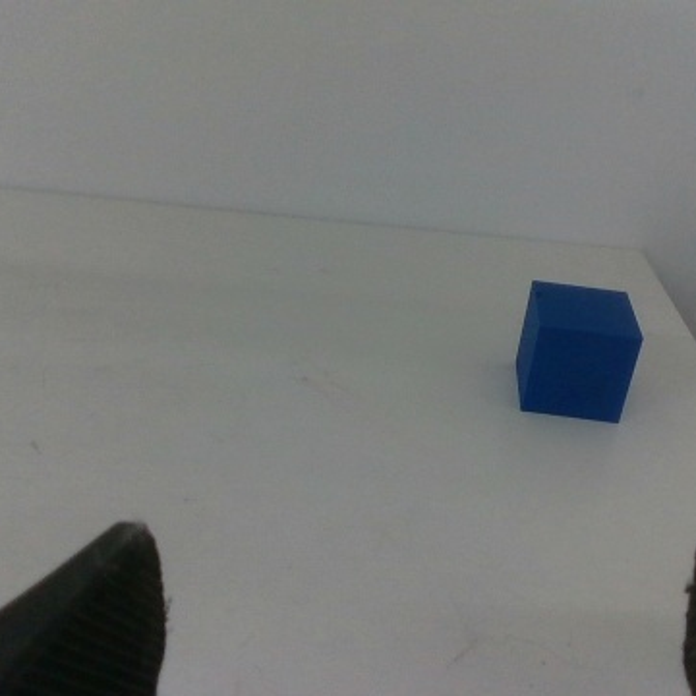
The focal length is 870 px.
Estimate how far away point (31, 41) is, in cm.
59.6
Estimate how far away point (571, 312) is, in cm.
44.3
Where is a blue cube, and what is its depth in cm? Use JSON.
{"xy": [580, 345], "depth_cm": 43.0}
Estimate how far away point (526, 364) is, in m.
0.449
